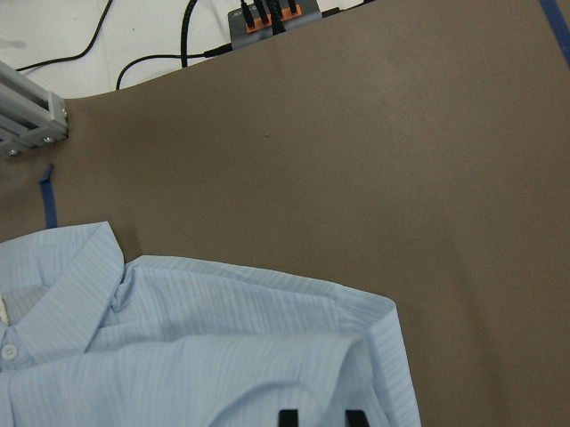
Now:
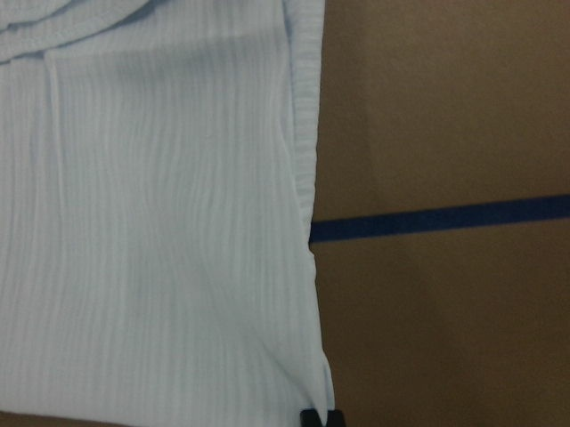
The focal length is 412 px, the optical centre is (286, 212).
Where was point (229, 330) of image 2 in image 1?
out of view
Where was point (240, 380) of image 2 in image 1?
out of view
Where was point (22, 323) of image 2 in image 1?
out of view
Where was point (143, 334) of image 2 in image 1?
out of view
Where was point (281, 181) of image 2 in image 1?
out of view
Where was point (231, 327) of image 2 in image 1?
out of view
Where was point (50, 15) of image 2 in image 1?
out of view
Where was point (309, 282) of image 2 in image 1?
out of view
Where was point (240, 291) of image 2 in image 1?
out of view
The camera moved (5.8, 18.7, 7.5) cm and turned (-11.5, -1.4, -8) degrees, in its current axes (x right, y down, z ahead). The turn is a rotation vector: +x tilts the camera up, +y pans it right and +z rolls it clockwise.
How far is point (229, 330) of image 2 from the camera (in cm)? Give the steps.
Same point in image 1: out of view, so can't triangulate
Depth by eye ≈ 18.6 cm
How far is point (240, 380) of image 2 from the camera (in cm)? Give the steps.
Same point in image 1: out of view, so can't triangulate
Depth by eye ≈ 18.4 cm
